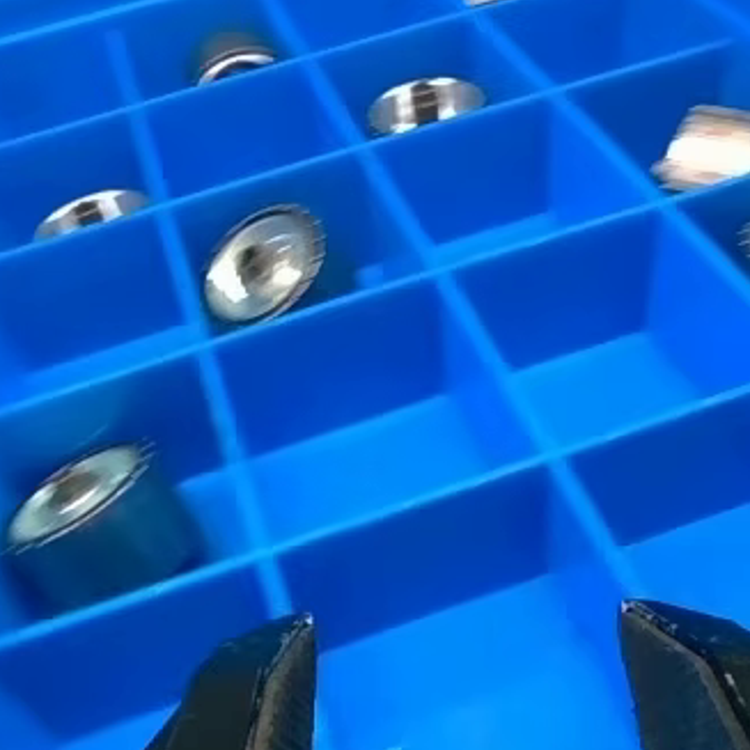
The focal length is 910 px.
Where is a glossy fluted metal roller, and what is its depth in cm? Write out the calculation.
Location: (420, 102)
Edges: (367, 118), (475, 87)
Apparent size = √((475 - 367)² + (118 - 87)²) = 112 px
Physical size ≈ 3.2 cm
Depth = focal length · physical size / apparent size = 910 · 3.2 / 112 = 26.0 cm
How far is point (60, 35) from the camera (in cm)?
28.4
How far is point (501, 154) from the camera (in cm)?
23.3
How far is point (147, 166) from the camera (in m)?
0.235
